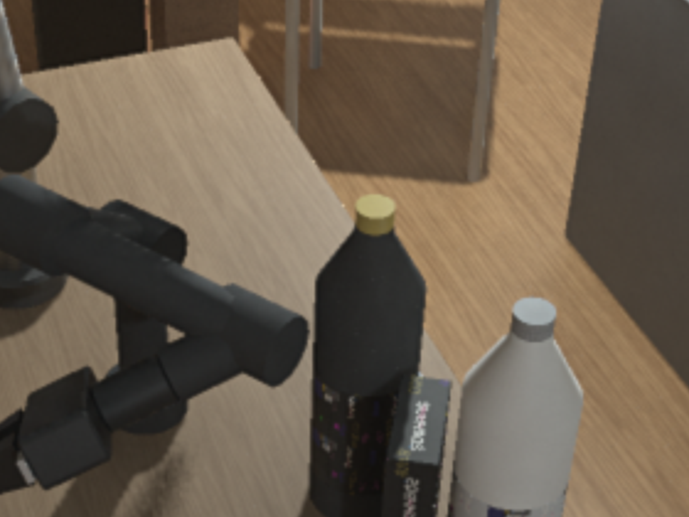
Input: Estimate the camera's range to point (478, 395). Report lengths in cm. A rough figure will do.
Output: The camera's distance to point (478, 395) comes out to 113 cm.
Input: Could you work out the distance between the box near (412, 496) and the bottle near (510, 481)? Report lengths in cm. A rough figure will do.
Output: The distance of the box near (412, 496) from the bottle near (510, 481) is about 8 cm.
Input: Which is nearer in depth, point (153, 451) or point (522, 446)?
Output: Comparing how far point (153, 451) and point (522, 446) are from the camera, the nearer is point (522, 446).
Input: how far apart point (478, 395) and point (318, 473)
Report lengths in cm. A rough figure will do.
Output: The vector from point (478, 395) to point (318, 473) has a length of 25 cm.
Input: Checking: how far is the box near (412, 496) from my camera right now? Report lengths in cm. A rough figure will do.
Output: Measured from the camera, the box near (412, 496) is 119 cm away.
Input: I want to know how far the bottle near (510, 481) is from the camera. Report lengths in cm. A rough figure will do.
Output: The bottle near (510, 481) lies at roughly 114 cm from the camera.
